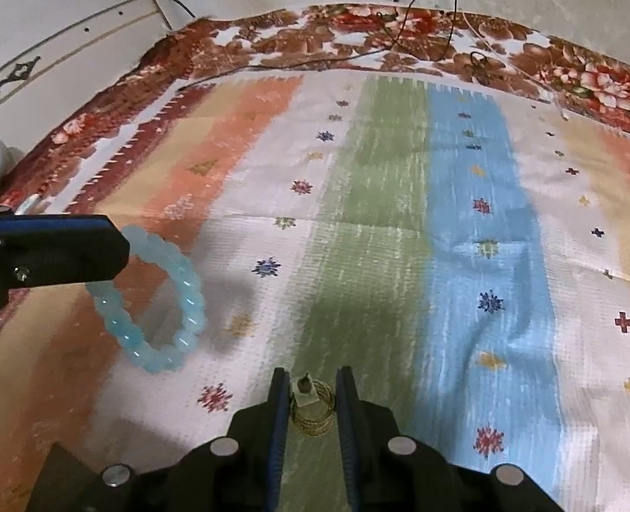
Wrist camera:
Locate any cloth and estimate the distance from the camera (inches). x=487, y=245, 11.4 inches
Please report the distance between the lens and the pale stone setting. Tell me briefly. 4.4 inches from the camera.
